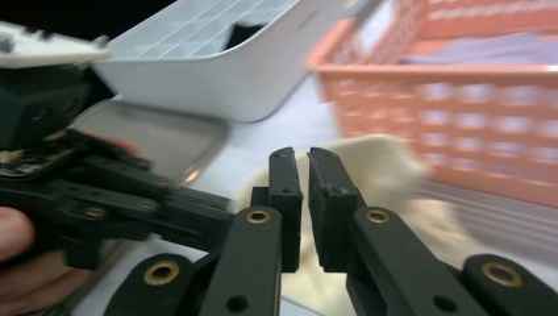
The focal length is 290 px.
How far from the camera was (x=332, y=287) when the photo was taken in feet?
0.486

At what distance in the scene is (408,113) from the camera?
0.148 metres

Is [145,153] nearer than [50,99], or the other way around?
[50,99]

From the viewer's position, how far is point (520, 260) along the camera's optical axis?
0.435ft

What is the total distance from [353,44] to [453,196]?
11.6 centimetres

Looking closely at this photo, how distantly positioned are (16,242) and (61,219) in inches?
0.66

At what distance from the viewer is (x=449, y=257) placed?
0.360ft

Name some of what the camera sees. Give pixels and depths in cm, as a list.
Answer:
- sock (388, 171): 11.5 cm

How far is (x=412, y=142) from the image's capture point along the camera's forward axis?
0.161 meters

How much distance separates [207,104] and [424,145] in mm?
215

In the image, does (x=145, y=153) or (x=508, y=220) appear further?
(x=145, y=153)

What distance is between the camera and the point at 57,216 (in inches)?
4.78

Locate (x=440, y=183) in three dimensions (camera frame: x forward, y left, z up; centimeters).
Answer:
(17.3, -9.8, -1.6)

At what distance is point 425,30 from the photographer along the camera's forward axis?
292 mm

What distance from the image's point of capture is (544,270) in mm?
127

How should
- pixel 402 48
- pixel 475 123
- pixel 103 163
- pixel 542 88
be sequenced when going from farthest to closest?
1. pixel 402 48
2. pixel 103 163
3. pixel 475 123
4. pixel 542 88

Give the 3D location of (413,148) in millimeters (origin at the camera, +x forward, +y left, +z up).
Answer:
(163, -78, 5)

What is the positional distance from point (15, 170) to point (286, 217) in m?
0.132
